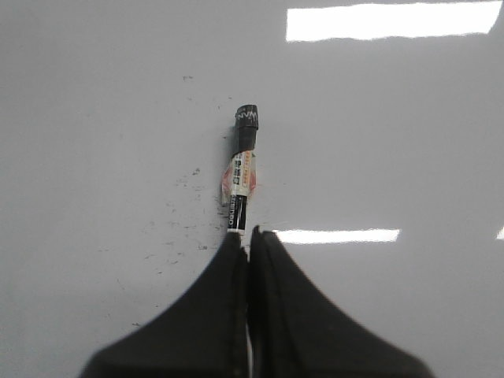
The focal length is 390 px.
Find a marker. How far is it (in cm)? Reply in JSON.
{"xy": [240, 173], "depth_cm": 31.8}
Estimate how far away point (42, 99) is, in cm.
35.8
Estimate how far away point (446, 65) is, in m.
0.37
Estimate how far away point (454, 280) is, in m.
0.33
